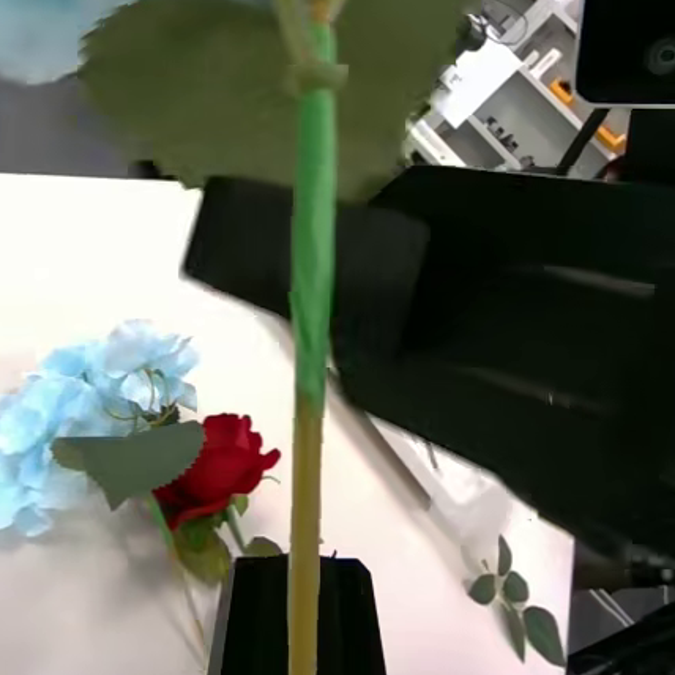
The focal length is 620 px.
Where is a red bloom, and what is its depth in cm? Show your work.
Position in the image: (229, 458)
Edges: (163, 511), (254, 433)
Apparent span = √((254 - 163)² + (511 - 433)²) = 120 px
Actual span ≈ 8.3 cm
Distance from the camera = focal length · actual span / apparent span = 620 · 8.3 / 120 = 42.9 cm
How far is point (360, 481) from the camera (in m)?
0.64
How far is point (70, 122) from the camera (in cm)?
231.0
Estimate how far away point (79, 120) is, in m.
2.37
